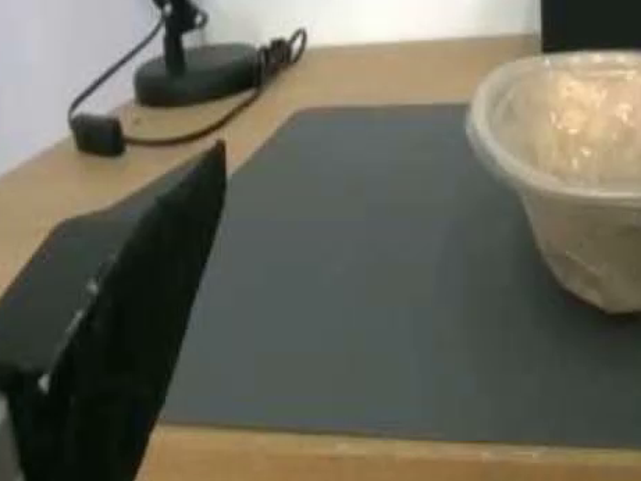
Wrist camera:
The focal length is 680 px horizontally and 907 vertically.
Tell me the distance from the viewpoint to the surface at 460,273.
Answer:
37 centimeters
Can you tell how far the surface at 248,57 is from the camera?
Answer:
77 centimeters
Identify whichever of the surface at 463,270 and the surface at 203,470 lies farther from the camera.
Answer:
the surface at 463,270
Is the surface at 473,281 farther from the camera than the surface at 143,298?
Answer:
yes
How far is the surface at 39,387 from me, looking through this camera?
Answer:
8 centimeters
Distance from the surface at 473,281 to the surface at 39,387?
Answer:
30 centimeters
